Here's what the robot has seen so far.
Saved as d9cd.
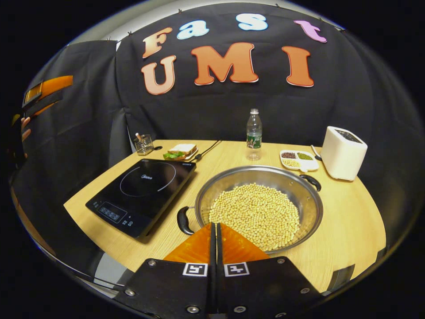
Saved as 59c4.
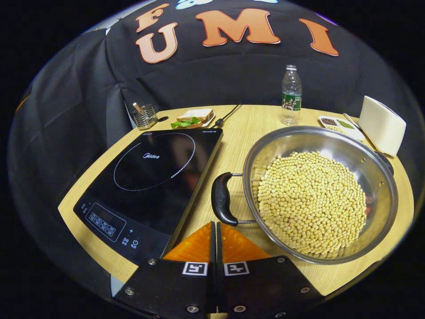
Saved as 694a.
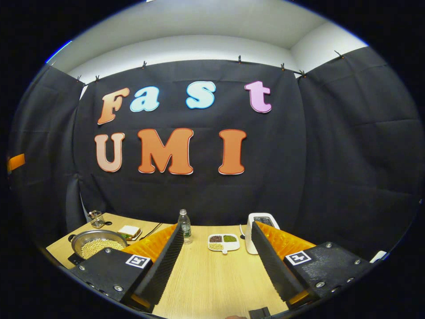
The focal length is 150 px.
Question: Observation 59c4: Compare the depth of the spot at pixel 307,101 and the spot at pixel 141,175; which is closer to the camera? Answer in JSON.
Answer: {"value": "spot at pixel 141,175"}

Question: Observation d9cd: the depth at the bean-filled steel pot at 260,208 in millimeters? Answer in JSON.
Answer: {"value_mm": 301}

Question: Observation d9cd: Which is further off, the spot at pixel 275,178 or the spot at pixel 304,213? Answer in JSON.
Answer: {"value": "spot at pixel 275,178"}

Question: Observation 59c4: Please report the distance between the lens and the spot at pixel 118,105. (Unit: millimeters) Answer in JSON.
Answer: {"value_mm": 694}

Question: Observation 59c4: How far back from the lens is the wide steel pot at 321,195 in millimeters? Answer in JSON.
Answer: {"value_mm": 179}

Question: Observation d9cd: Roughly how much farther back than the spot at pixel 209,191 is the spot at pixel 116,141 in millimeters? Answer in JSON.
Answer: {"value_mm": 564}

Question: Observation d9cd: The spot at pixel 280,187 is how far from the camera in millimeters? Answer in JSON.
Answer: {"value_mm": 340}

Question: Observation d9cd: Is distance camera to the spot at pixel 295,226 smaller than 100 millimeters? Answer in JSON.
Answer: {"value": false}

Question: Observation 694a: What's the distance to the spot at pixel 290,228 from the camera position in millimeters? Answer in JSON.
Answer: {"value_mm": 857}

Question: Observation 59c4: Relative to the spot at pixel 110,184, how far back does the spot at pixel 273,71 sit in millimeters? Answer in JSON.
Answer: {"value_mm": 251}

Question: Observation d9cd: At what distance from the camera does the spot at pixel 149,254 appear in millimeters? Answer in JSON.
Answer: {"value_mm": 224}

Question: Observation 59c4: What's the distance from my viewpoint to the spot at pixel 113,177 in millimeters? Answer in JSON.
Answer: {"value_mm": 244}

